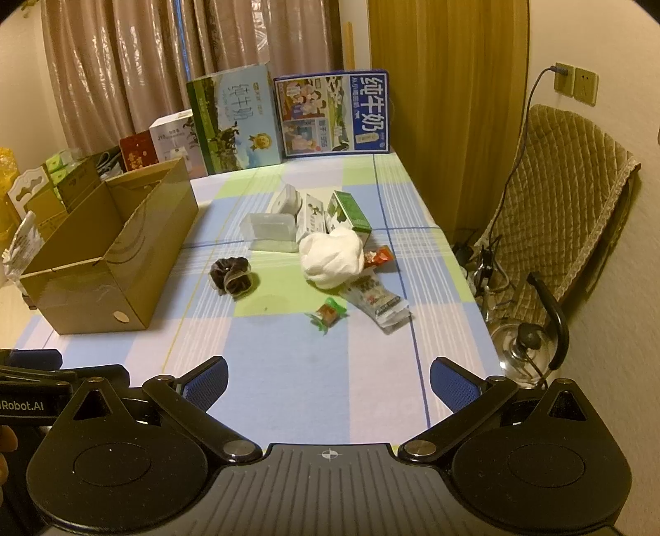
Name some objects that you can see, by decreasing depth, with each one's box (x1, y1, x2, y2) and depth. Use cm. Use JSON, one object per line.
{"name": "blue milk box", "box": [274, 70, 390, 157], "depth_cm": 67.8}
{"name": "blue milk box", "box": [186, 64, 282, 174], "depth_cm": 66.1}
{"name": "quilted beige chair", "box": [492, 104, 641, 324], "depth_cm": 56.2}
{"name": "clear plastic container", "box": [270, 184, 302, 216], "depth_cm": 48.8}
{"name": "clear plastic container", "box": [240, 214, 298, 253], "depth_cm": 48.5}
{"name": "glass kettle", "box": [488, 272, 569, 388], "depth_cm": 42.2}
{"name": "red candy wrapper", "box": [364, 245, 394, 268], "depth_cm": 41.5}
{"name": "clear plastic snack packet", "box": [209, 257, 253, 298], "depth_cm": 39.0}
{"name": "white cloth", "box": [299, 227, 364, 289], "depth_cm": 37.4}
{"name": "clear plastic snack packet", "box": [305, 297, 346, 335], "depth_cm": 37.3}
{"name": "clear plastic snack packet", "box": [339, 267, 410, 332], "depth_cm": 36.5}
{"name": "open brown cardboard box", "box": [21, 159, 198, 334], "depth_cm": 29.5}

